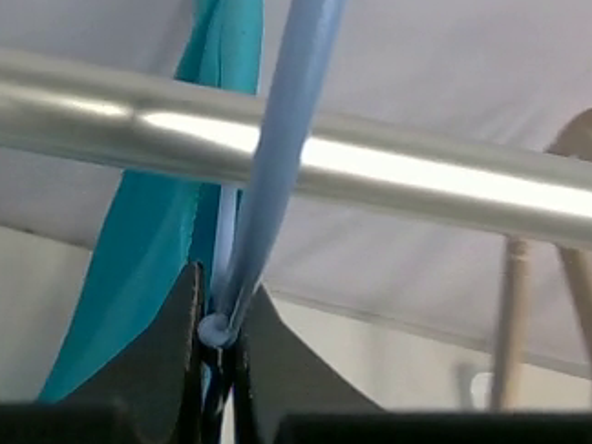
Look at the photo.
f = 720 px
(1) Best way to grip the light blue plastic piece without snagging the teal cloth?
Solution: Pinch only the blue plastic, clear of the cloth
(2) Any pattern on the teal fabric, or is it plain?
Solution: Plain, no printed pattern
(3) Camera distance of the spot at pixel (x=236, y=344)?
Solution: 10.2 cm
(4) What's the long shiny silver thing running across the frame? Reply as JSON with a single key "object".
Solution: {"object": "metal rod"}
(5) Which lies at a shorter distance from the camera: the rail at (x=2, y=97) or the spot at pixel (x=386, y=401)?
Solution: the rail at (x=2, y=97)
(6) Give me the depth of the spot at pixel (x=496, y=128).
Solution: 52.4 cm
